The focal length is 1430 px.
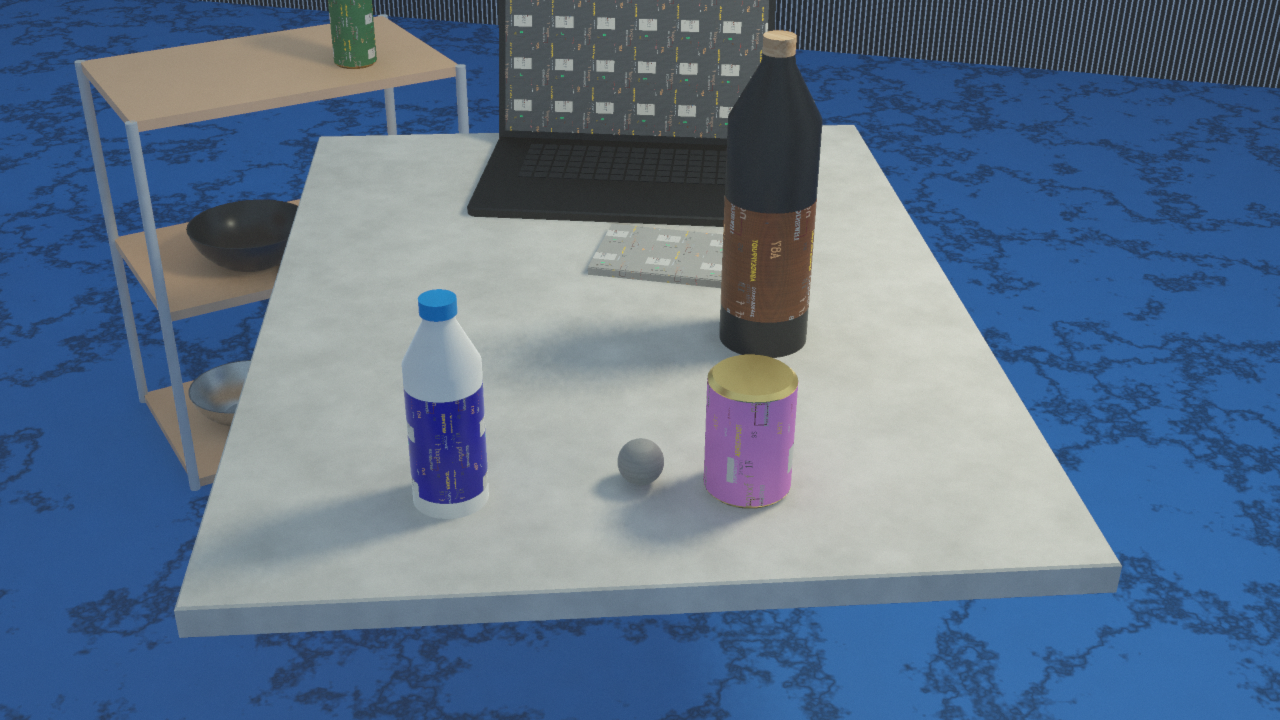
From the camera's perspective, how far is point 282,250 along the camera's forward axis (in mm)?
2237

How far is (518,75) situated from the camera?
187.3 cm

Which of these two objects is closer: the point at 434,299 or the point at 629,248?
the point at 434,299

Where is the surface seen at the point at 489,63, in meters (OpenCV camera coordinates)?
(-0.443, -0.872, 4.208)

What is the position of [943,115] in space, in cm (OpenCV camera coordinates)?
(81.7, -65.8, 385.4)

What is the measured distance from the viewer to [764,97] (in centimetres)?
129.7

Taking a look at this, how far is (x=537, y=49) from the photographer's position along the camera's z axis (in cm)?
186.1

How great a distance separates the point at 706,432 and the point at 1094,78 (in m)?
3.323

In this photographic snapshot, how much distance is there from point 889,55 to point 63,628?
10.007ft

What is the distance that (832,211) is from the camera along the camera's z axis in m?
1.723

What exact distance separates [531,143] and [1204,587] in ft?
3.862

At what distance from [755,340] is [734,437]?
0.264m

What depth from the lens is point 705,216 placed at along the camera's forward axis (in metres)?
1.678

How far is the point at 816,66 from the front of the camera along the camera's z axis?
4.208m

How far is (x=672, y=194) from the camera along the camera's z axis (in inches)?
68.26

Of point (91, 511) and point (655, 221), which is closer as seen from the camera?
point (655, 221)

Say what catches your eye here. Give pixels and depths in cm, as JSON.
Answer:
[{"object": "laptop", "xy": [618, 108], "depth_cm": 187.5}, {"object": "ball", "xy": [640, 461], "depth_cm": 119.3}]

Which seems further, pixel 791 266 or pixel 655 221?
pixel 655 221
